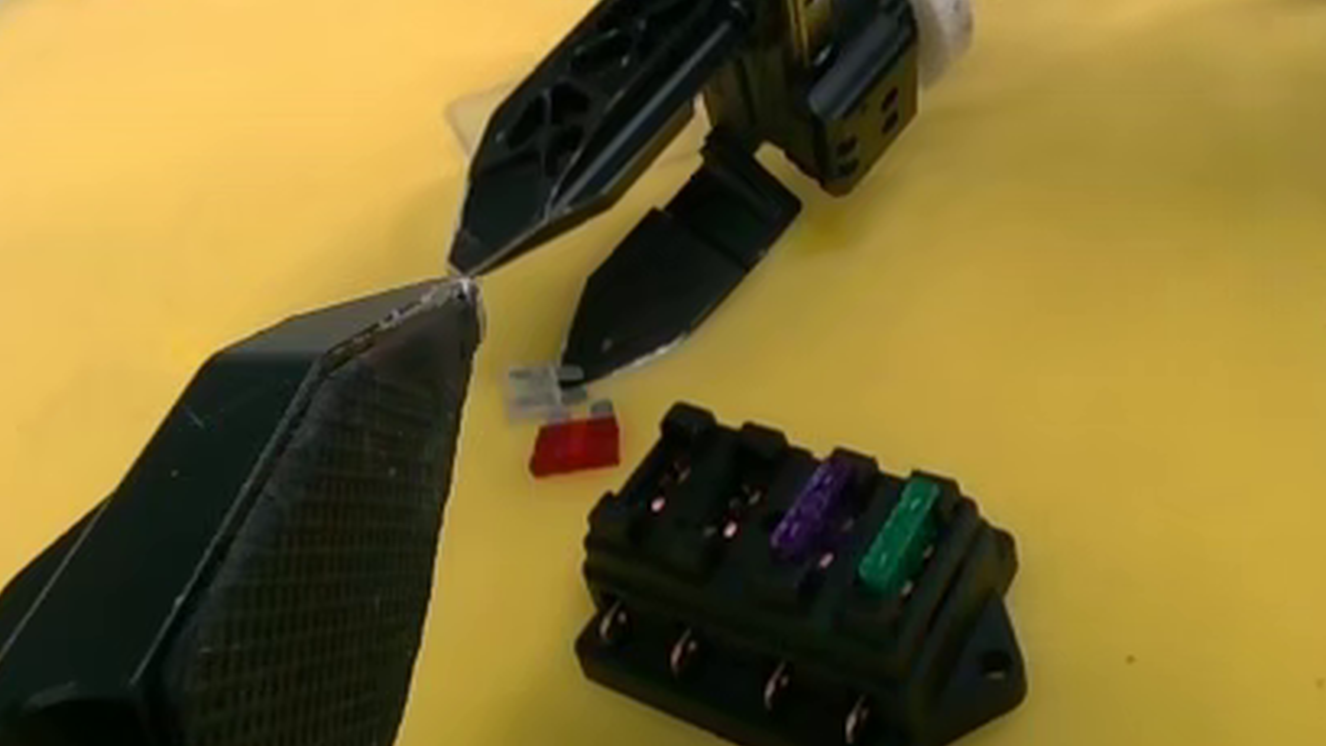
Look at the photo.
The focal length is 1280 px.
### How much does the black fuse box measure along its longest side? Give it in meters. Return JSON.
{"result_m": 0.075}

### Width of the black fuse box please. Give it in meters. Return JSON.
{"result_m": 0.049}

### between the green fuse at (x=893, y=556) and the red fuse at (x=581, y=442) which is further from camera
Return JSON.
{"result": "red fuse"}

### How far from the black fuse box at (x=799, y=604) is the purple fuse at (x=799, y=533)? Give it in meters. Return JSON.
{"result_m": 0.011}

